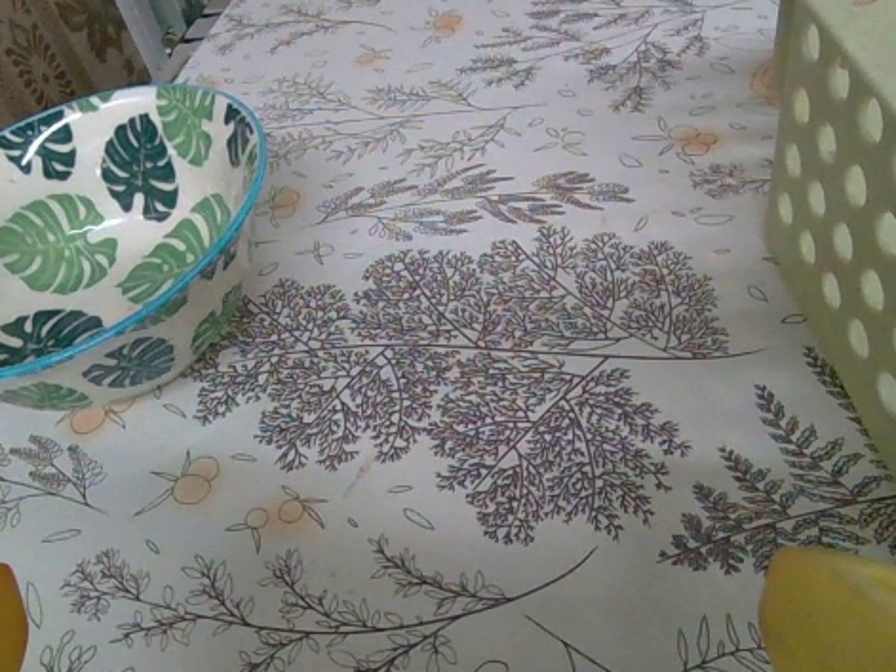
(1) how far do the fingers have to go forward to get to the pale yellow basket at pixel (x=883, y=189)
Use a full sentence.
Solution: The fingertips would come level with the pale yellow basket at pixel (x=883, y=189) after a forward move of 2.4 inches.
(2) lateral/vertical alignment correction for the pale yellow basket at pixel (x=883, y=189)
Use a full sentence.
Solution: The horizontal and vertical correction to target the pale yellow basket at pixel (x=883, y=189) is 3.6 inches right and 1.4 inches up.
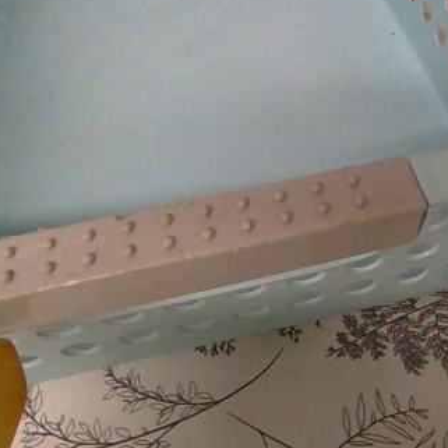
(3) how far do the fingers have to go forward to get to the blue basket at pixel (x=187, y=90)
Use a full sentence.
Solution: The fingertips would come level with the blue basket at pixel (x=187, y=90) after a forward move of 5.7 inches.
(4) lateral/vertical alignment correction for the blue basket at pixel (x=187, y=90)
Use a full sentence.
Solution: The horizontal and vertical correction to target the blue basket at pixel (x=187, y=90) is 1.6 inches left and 0.1 inches up.
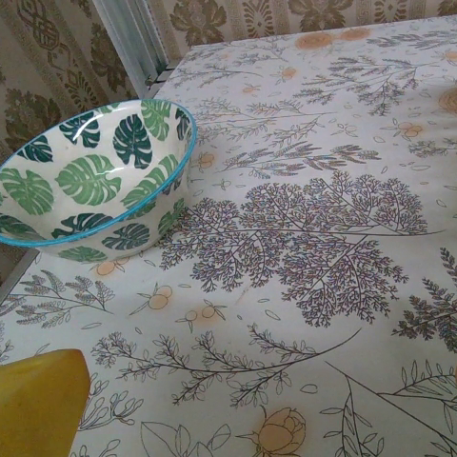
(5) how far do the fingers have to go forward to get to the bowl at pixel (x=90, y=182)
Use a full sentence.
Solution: The fingertips would come level with the bowl at pixel (x=90, y=182) after a forward move of 6.6 inches.
